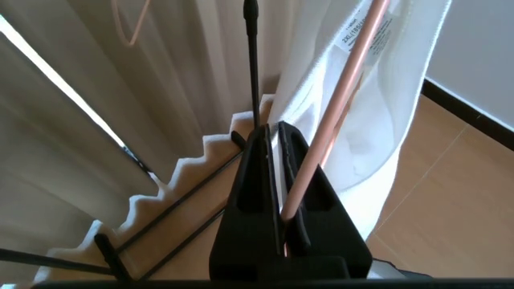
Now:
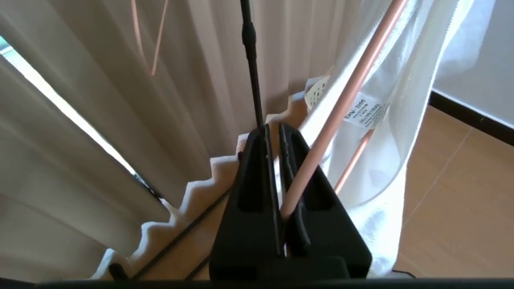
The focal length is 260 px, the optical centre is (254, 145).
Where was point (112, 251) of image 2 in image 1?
[99, 223]
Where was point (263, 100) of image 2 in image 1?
[261, 80]
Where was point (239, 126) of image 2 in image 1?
[234, 105]
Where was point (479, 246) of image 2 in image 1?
[457, 240]
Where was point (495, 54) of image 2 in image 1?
[501, 51]
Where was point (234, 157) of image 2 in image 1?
[228, 136]
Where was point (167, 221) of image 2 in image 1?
[155, 194]
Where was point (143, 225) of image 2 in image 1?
[131, 198]
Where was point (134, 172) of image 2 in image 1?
[123, 145]
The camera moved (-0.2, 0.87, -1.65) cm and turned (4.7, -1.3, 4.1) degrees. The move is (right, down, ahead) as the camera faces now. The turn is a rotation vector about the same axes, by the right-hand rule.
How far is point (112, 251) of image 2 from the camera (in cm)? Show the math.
In image 1: (99, 223)
Lens distortion: small
Corrected for the turn = (99, 223) rotated by (-4.7, 1.3, -4.1) degrees = (109, 257)
Disparity in y = 257 - 251 = 6 px, too small to triangulate
Depth by eye ≈ 107.6 cm
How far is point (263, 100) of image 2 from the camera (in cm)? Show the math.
In image 1: (261, 80)
Lens distortion: small
Corrected for the turn = (261, 80) rotated by (-4.7, 1.3, -4.1) degrees = (263, 102)
Disparity in y = 102 - 100 = 2 px, too small to triangulate
Depth by eye ≈ 126.5 cm
